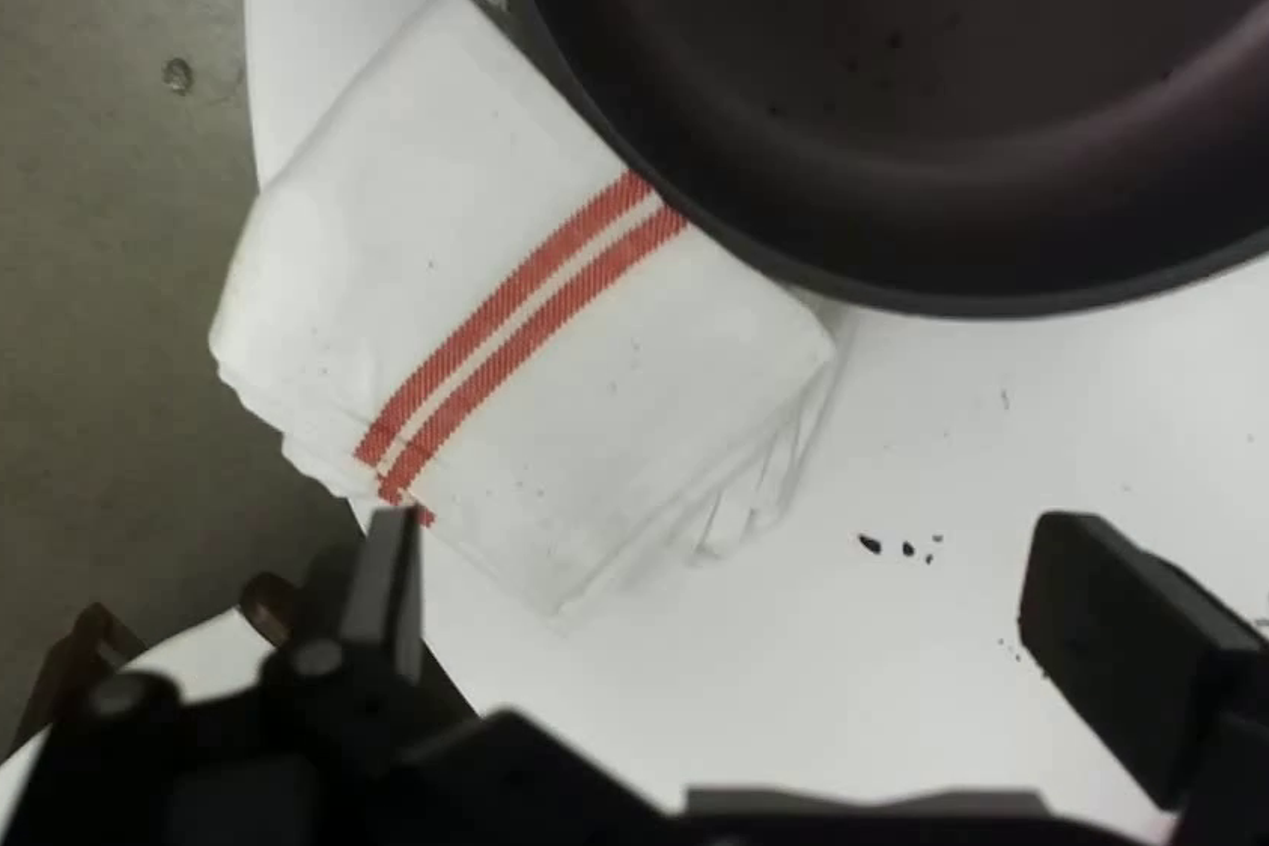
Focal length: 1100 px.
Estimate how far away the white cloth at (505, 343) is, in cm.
39.6
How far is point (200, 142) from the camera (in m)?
1.129
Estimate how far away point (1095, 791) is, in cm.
49.1
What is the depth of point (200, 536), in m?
1.350
